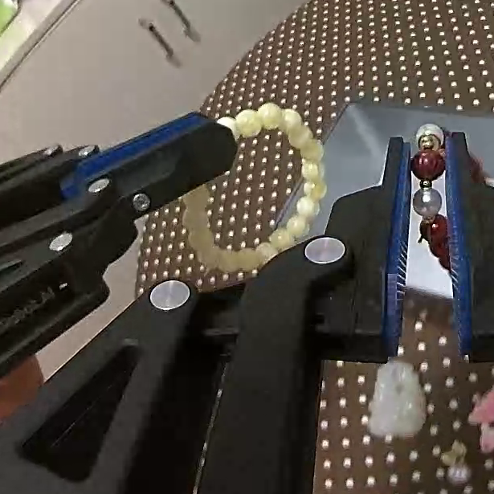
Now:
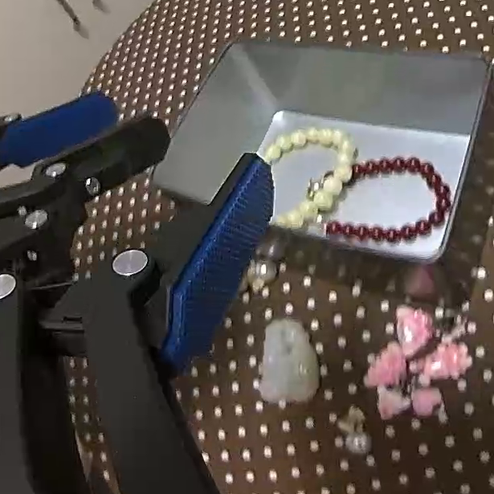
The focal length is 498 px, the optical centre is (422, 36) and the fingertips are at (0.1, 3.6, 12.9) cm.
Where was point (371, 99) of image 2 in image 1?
[483, 155]
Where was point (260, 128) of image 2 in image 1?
[373, 173]
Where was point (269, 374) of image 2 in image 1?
[378, 411]
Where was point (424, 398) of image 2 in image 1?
out of view
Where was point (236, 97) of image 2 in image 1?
[353, 150]
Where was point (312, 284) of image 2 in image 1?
[424, 329]
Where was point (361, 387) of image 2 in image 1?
[466, 424]
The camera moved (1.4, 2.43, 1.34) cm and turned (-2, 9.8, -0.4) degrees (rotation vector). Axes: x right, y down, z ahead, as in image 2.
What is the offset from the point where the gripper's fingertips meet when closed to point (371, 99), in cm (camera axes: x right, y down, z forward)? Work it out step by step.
Match in image 1: (483, 155)
Lens distortion: too large to triangulate
Estimated depth ≈ 26.2 cm
Right of the camera = (x - centre x) · depth / focal length = (371 - 422) · 26.2 / 498 = -2.7 cm
Down from the camera = (y - centre y) · depth / focal length = (99 - 36) · 26.2 / 498 = 3.3 cm
From the fingertips = (right, down, depth) - fingertips = (-2.7, 3.3, 26.2) - (0.1, 3.6, 12.9) = (-2.8, -0.3, 13.3) cm
Between the fingers? no
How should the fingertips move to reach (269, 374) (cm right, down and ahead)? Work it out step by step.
Match in image 1: (378, 411)
Lens distortion: too large to triangulate
Estimated depth ≈ 18.3 cm
Right of the camera ≈ -7.0 cm
Down from the camera ≈ 15.6 cm
From the fingertips = (right, down, depth) - fingertips = (-7.0, 15.6, 18.3) - (0.1, 3.6, 12.9) = (-7.1, 12.0, 5.4) cm
Between the fingers? no
